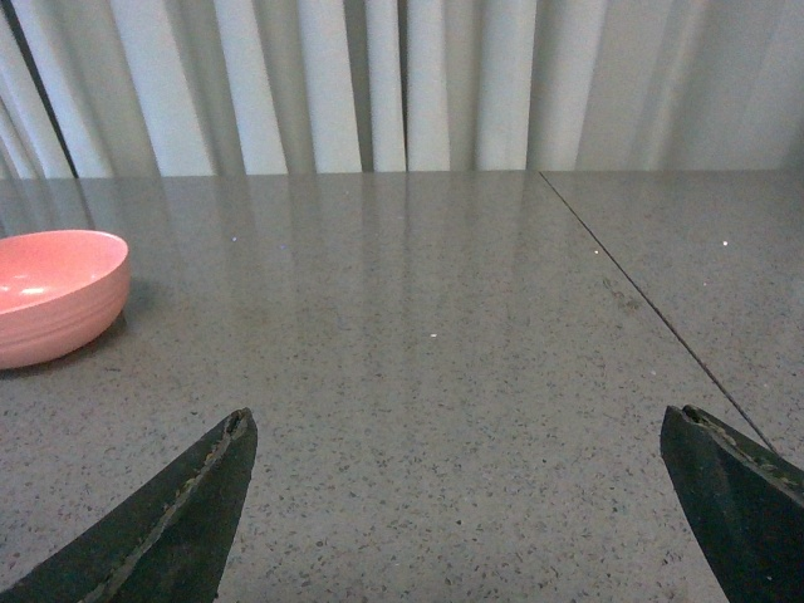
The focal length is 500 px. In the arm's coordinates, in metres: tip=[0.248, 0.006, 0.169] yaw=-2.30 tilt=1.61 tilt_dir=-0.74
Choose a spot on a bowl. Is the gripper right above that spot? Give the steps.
Bowl: at (68, 314)
Where the gripper would land: below the picture
Error right in the picture: about -0.213 m
Error up in the picture: about 0.185 m
Picture right, in the arm's axes = (cos(yaw), sin(yaw)) = (cos(-2.30), sin(-2.30)) = (-0.666, -0.746)
Picture up, in the arm's axes = (-sin(yaw), cos(yaw)) = (0.746, -0.666)
Move = error right * picture right + error up * picture up = -0.213 * (-0.666, -0.746) + 0.185 * (0.746, -0.666) = (0.280, 0.036) m
Target = tip + move = (0.248, 0.006) + (0.280, 0.036) = (0.528, 0.042) m
Length of the move = sqrt(0.280^2 + 0.036^2) = 0.282 m
Lined up (within 0.02 m)? 0.282 >= 0.02, so no
